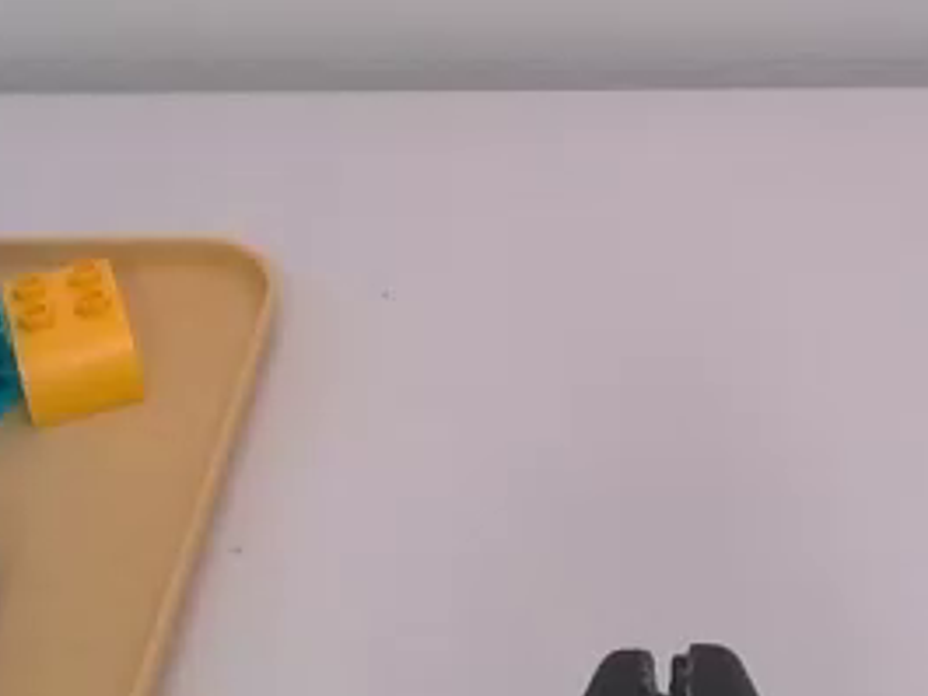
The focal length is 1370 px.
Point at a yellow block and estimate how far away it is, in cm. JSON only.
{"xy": [71, 344], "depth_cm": 38.6}
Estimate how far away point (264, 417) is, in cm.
39.2
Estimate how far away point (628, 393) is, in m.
0.401
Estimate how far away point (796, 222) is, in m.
0.478
